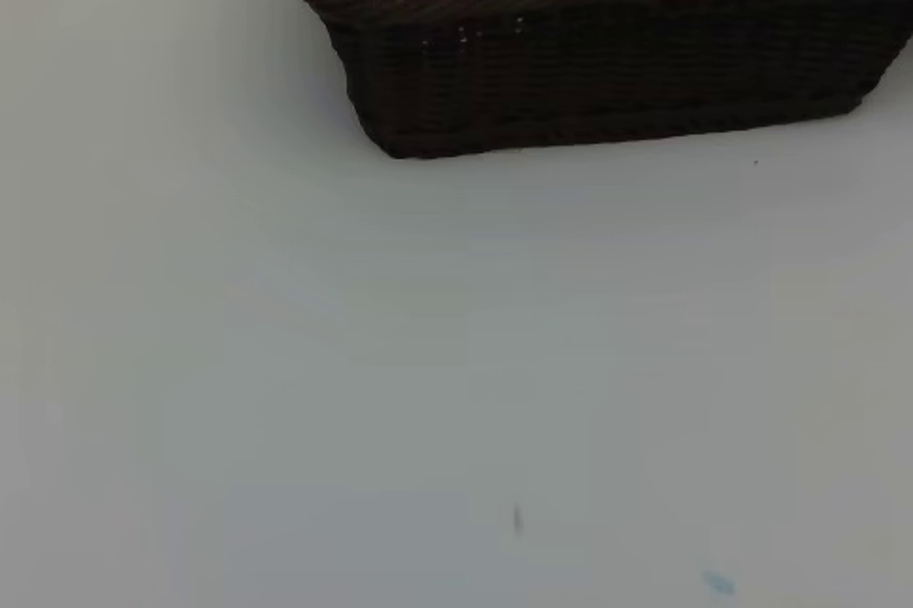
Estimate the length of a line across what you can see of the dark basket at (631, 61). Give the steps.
True size ≈ 23.7 cm
Edge pixels: (330, 37), (908, 37)
Apparent size = 908 - 330 = 578 px
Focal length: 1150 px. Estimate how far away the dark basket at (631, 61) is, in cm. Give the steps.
Depth = focal length · true size / apparent size = 1150 · 23.7 / 578 = 47.2 cm
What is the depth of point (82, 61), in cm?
57.0
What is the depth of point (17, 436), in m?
0.429
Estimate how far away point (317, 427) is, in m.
0.432
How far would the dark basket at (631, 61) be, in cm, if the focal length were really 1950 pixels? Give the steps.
Depth = focal length · true size / apparent size = 1950 · 23.7 / 578 = 80.0 cm
